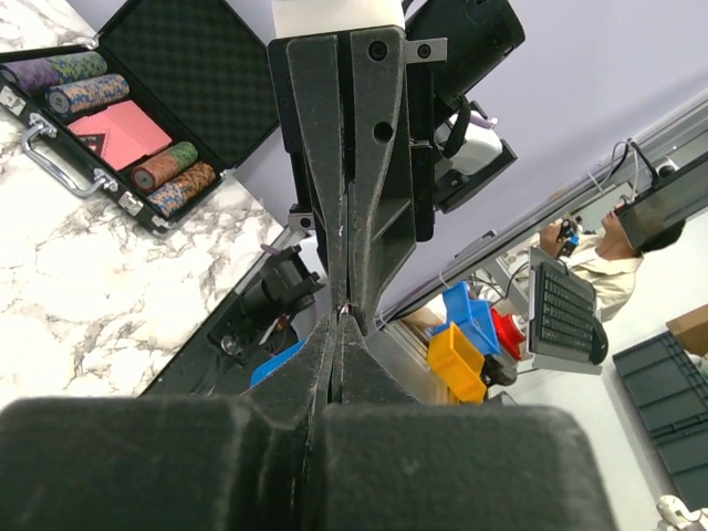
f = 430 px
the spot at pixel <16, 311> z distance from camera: 0.438 meters
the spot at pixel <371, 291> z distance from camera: 0.169 meters
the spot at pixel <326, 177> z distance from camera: 0.176 meters
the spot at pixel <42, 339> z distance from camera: 0.443 meters
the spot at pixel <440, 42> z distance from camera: 0.189 meters
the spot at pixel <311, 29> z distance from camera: 0.192 meters
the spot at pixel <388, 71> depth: 0.175 meters
